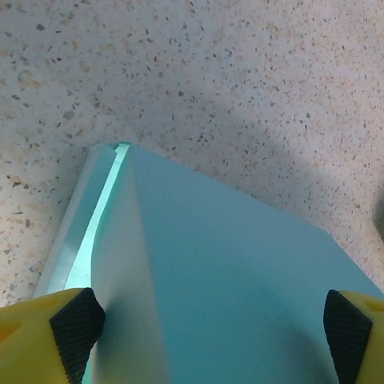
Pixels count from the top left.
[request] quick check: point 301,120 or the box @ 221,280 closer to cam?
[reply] The box @ 221,280
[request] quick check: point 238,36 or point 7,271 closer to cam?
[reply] Point 7,271
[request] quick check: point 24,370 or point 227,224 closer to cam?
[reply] Point 24,370
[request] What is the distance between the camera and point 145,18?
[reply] Roughly 16.4 cm
